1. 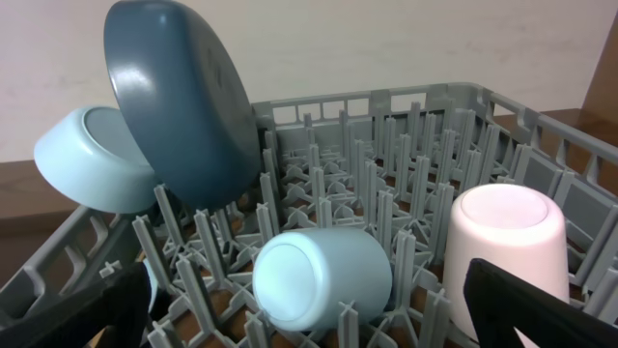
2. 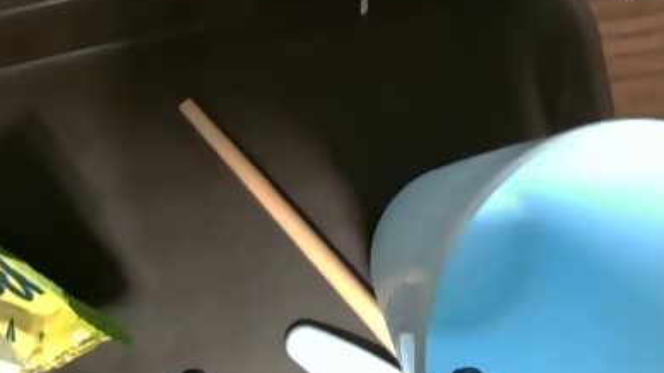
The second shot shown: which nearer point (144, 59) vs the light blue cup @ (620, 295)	light blue cup @ (620, 295)
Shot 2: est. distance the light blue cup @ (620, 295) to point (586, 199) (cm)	2.4
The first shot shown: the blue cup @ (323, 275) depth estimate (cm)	18.1
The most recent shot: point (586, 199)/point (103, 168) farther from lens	point (103, 168)
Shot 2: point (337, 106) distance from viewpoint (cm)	16.9
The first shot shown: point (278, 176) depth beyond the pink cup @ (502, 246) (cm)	27.8
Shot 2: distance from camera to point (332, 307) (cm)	17.2
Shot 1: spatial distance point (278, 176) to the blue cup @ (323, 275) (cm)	27.6
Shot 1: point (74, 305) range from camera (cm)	6.8
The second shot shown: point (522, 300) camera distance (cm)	16.2
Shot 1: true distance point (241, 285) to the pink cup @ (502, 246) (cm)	22.5
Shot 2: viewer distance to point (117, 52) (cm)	15.9
